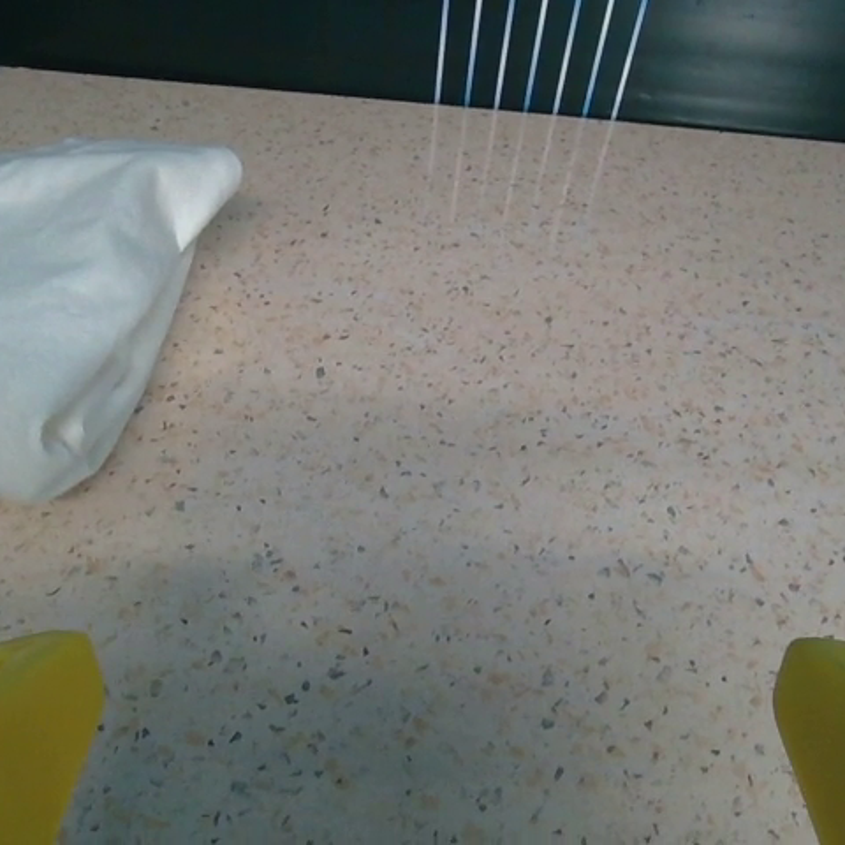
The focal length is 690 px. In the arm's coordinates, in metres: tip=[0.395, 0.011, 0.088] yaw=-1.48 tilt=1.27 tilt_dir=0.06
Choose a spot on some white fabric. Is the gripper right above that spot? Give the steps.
White fabric: pixel (25, 273)
Spot straight below the gripper: (400, 831)
Error right in the picture ≈ -0.114 m
Error up in the picture ≈ 0.121 m
Picture right, in the arm's axes = (cos(yaw), sin(yaw)) = (cos(-1.48), sin(-1.48)) = (0.091, -0.996)
Picture up, in the arm's axes = (-sin(yaw), cos(yaw)) = (0.996, 0.091)
Move = error right × picture right + error up × picture up = -0.114 × (0.091, -0.996) + 0.121 × (0.996, 0.091) = (0.110, 0.125) m
New position = tip + move = (0.395, 0.011) + (0.110, 0.125) = (0.505, 0.136) m
Distance to move = √(0.110² + 0.125²) = 0.167 m
Lined up (within 0.02 m)? 0.167 ≥ 0.02, so no
